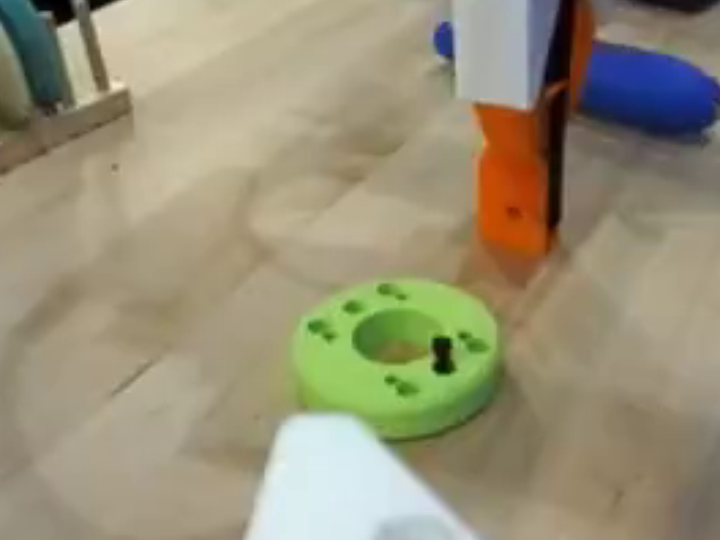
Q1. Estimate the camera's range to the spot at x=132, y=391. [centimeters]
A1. Estimated at 43.7 centimeters.

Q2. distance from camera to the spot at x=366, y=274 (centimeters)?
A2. It's 49.7 centimeters away.

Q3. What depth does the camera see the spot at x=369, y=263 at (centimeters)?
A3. It's roughly 50.4 centimeters from the lens.

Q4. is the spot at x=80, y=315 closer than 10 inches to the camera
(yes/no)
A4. No.

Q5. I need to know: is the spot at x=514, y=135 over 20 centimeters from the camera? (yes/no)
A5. Yes.

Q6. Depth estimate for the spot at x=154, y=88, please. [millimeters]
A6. Roughly 692 millimeters from the viewpoint.

